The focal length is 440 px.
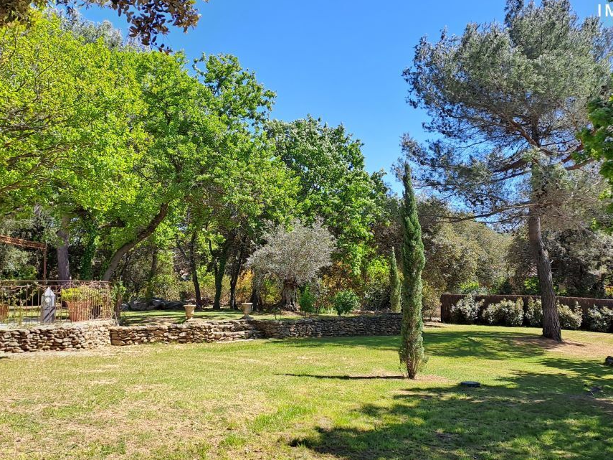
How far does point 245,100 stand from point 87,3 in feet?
54.1

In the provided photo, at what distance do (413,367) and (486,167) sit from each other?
10813 mm

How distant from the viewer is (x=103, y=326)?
1508cm

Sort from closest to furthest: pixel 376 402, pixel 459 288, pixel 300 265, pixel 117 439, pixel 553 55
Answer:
1. pixel 117 439
2. pixel 376 402
3. pixel 553 55
4. pixel 300 265
5. pixel 459 288

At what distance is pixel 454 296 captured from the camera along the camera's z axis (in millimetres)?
25229

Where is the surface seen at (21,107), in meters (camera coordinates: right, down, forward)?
(-7.29, -3.16, 11.81)

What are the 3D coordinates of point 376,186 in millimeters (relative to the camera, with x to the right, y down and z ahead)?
(4692, -2883, 28718)

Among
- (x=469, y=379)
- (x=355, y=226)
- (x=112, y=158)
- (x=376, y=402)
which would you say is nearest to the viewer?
(x=376, y=402)

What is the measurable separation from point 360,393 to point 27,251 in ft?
96.0

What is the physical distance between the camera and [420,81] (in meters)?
19.7

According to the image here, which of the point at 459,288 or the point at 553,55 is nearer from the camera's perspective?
the point at 553,55

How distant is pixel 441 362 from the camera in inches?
507

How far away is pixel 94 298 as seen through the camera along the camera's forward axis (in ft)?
51.2

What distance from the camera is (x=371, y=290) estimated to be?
27.4 m

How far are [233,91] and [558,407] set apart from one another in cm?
1901

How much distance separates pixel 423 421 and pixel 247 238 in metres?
23.4

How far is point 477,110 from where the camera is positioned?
17903mm

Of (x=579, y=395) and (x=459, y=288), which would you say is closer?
(x=579, y=395)

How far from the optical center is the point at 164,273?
3413cm

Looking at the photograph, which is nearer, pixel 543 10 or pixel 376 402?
pixel 376 402

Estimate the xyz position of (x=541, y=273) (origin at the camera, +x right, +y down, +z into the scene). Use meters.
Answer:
(10.37, 1.90, 18.68)

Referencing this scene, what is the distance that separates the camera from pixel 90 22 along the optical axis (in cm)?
2719

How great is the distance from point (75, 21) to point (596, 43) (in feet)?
88.1
